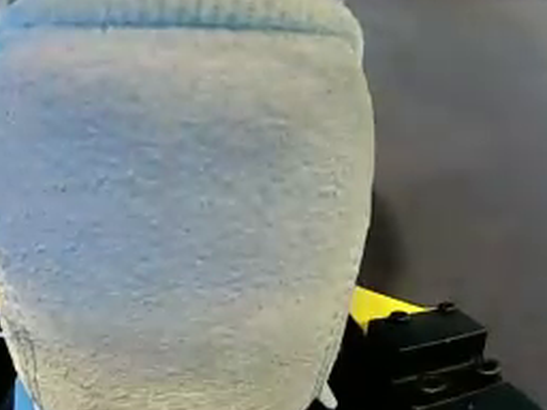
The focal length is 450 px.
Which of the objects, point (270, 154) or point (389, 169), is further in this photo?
point (389, 169)

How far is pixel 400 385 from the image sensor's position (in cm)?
7.9

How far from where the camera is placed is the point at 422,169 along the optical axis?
0.664ft

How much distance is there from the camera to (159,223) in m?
0.07

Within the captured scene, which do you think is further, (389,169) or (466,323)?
(389,169)

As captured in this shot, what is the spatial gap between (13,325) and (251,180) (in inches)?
1.86

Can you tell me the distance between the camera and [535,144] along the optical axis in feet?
0.73

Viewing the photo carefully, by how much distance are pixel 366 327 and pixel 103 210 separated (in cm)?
6.0

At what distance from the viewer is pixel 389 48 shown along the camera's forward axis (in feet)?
0.91

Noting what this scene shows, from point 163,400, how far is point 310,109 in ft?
0.18

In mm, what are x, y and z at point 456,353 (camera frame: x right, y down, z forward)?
(38, 31, 84)

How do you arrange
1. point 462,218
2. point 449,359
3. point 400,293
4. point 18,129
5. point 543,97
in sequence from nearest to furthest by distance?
1. point 18,129
2. point 449,359
3. point 400,293
4. point 462,218
5. point 543,97

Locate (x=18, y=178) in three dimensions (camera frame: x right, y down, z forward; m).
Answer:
(-0.038, -0.003, 0.059)

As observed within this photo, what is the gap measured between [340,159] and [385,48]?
233 millimetres

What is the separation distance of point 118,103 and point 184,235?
2.2cm

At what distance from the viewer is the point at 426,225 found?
0.593 ft

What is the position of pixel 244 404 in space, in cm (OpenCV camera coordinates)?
(-0.4, 3.7, 7.8)

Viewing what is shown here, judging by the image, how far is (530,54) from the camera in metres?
0.30

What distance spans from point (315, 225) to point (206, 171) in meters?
0.02

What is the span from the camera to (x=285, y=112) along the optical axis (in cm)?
6.6

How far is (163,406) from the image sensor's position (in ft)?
0.24

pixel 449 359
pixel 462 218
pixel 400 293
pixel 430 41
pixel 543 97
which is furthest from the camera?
pixel 430 41

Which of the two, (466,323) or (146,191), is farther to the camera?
(466,323)
